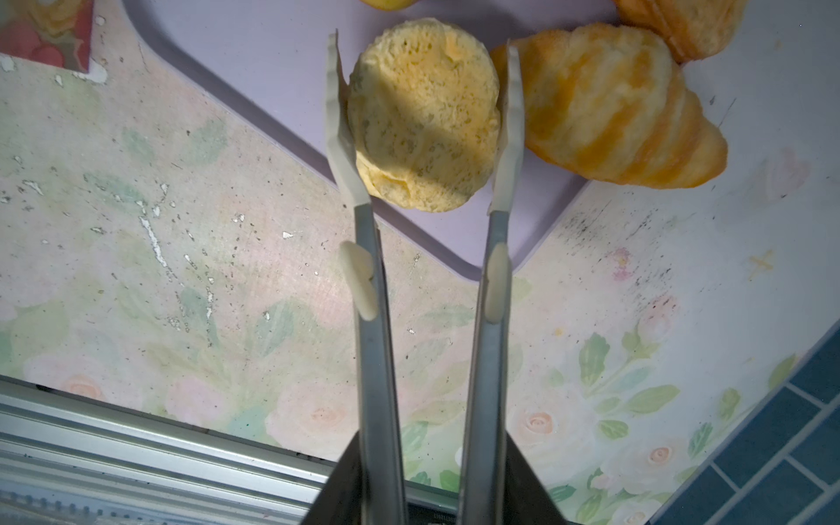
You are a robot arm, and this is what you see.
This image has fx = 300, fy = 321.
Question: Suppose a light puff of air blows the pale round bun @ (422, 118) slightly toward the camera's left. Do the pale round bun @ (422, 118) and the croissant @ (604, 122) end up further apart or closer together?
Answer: Further apart.

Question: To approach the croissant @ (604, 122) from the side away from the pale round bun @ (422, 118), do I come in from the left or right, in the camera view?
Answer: Right.

